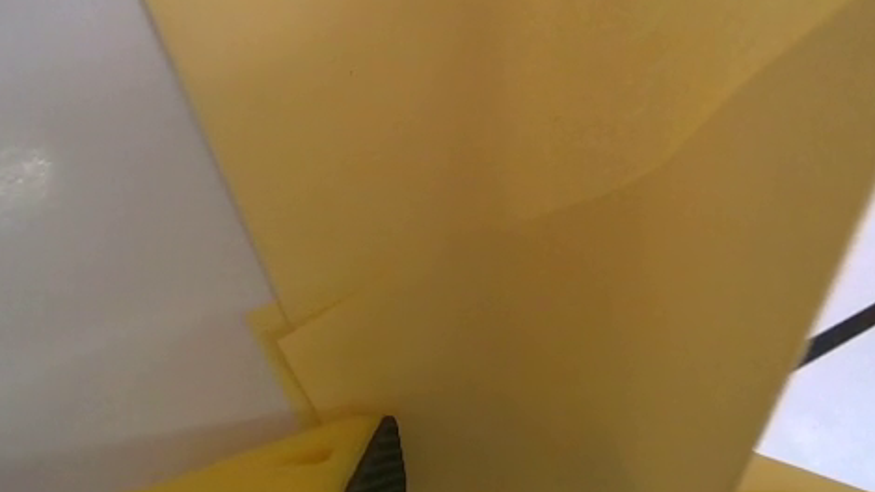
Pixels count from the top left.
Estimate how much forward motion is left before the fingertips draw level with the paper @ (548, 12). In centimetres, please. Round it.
~3 centimetres

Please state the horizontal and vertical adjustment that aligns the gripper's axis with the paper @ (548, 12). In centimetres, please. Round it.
right by 1 centimetre, up by 5 centimetres

